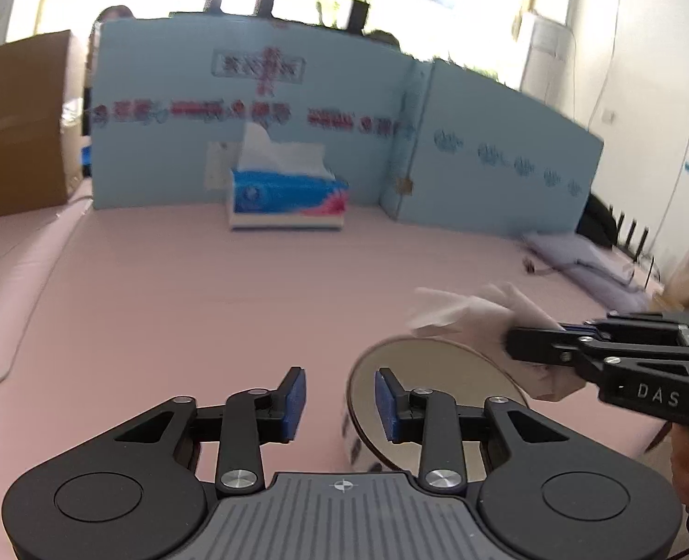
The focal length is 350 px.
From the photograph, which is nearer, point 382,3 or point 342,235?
point 342,235

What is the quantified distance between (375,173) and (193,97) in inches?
12.63

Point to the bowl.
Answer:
(437,380)

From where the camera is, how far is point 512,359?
17.9cm

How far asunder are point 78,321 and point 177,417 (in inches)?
9.37

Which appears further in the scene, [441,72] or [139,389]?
[441,72]

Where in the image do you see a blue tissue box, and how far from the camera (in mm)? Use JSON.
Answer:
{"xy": [288, 200], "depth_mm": 429}

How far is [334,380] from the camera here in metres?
0.248

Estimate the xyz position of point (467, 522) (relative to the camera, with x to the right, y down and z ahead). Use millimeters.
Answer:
(20, 40, 44)

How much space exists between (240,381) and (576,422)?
0.970 ft

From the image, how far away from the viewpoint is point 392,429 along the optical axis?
0.098m

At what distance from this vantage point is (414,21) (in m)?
2.234

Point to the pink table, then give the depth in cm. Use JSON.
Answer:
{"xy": [181, 287], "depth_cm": 30.5}

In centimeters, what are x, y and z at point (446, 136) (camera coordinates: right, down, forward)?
(16.1, -22.8, 49.9)

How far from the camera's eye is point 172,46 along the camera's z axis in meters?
0.345

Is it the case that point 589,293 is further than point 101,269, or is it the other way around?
point 589,293

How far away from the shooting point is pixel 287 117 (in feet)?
1.537

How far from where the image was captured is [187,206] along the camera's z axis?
18.40 inches

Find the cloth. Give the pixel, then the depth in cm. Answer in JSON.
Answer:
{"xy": [478, 315], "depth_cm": 18.2}

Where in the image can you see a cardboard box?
(15, 139)

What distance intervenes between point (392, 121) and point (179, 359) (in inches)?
19.01

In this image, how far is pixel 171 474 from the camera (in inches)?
2.18
